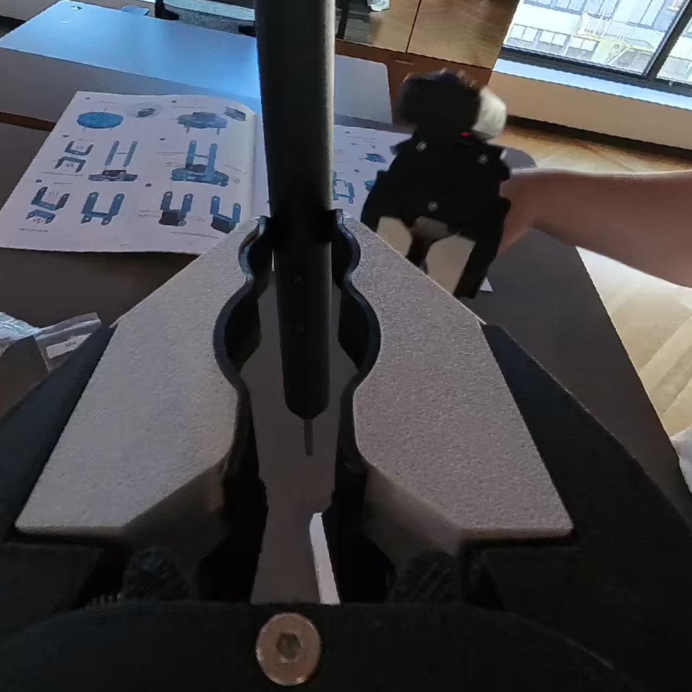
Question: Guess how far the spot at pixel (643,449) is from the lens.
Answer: 0.399 m

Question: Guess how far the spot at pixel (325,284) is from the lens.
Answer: 0.144 m

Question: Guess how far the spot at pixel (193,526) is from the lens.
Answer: 0.072 m

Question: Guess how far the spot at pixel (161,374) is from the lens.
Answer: 0.085 m

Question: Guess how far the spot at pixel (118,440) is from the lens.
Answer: 0.075 m

